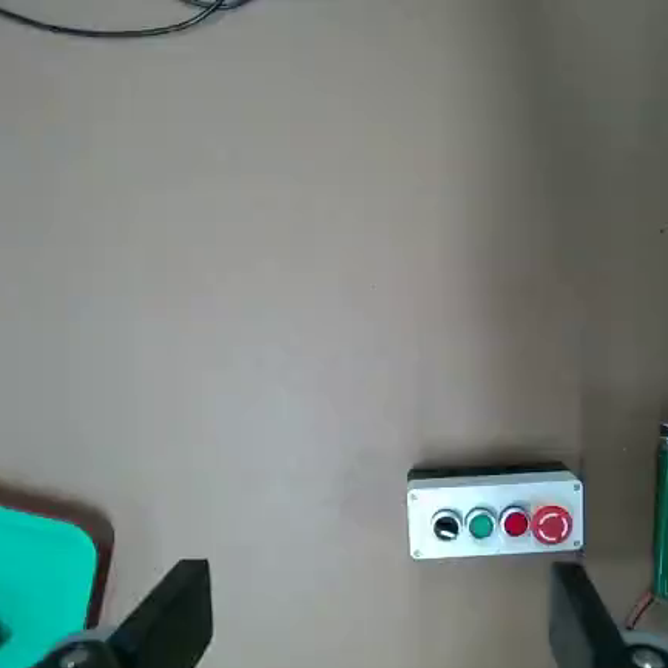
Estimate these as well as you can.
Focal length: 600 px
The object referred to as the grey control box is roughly 7 inches long.
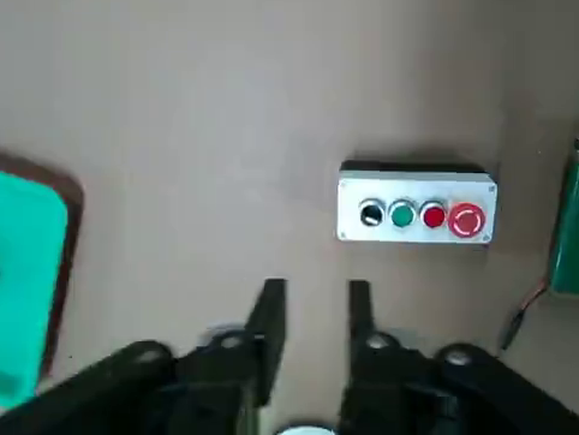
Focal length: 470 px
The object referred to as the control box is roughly 7 inches long.
